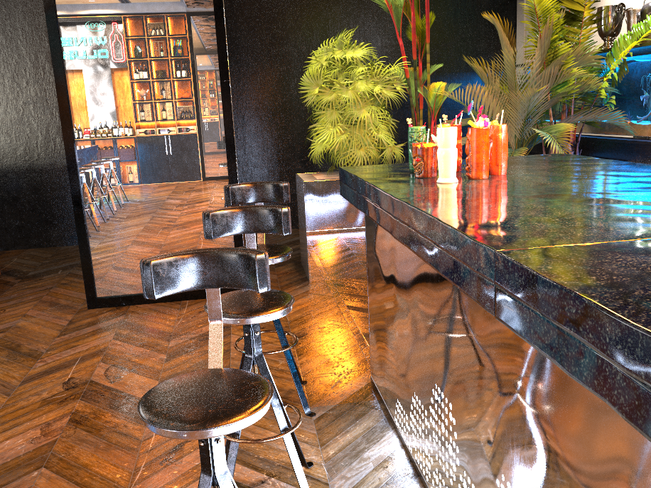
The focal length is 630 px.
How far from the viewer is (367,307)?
15.4 ft

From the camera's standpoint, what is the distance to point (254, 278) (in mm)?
1624

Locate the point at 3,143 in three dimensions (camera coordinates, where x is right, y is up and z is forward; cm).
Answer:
(-367, 114, 726)

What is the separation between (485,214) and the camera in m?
1.67

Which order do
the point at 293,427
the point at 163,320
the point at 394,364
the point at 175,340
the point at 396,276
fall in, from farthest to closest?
the point at 163,320 → the point at 175,340 → the point at 394,364 → the point at 396,276 → the point at 293,427

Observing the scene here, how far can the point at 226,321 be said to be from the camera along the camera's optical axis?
2138 mm

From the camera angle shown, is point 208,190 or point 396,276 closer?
point 396,276

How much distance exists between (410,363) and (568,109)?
14.5 ft

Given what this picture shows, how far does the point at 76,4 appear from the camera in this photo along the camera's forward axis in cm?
458

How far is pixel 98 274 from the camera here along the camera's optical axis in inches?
196

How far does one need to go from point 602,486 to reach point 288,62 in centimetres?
694

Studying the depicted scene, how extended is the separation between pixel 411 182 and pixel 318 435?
4.12 feet

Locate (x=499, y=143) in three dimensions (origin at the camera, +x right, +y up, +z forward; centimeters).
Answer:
(69, 40, 248)

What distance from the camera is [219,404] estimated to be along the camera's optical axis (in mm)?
1449

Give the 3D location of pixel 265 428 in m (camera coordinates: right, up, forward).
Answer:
(-0.28, -0.87, 2.97)

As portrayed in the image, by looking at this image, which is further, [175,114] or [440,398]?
[175,114]

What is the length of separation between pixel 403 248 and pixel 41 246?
6259 mm

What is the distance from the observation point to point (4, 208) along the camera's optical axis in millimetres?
7401

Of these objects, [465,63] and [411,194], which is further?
[465,63]

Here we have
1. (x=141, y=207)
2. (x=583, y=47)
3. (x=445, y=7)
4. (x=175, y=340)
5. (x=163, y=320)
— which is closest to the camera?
(x=175, y=340)

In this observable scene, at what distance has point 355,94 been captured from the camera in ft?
16.3

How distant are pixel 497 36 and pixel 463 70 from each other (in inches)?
23.4

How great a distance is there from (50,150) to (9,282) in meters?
1.98
